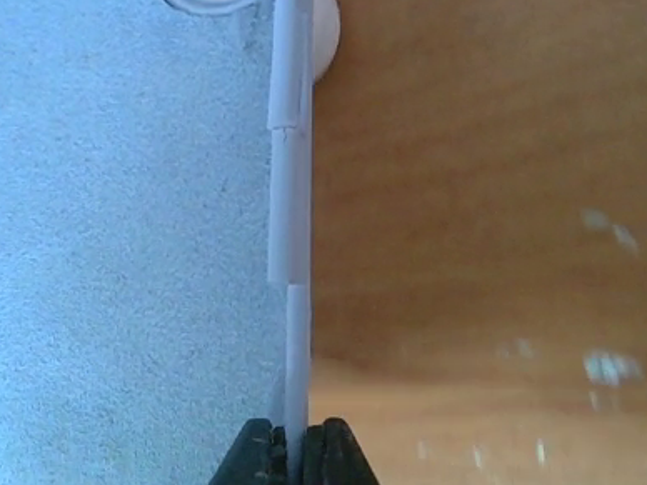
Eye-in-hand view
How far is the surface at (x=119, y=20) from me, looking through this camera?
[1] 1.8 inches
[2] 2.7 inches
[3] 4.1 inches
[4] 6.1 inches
3
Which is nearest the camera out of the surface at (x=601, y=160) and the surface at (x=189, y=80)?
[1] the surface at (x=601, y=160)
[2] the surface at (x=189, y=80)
2
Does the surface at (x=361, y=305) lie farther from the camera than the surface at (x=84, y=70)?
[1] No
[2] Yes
2
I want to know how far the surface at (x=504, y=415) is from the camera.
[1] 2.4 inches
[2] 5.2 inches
2
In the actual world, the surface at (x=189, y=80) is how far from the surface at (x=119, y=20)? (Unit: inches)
0.7 inches.
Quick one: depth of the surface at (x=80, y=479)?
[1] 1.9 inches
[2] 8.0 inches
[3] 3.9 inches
3
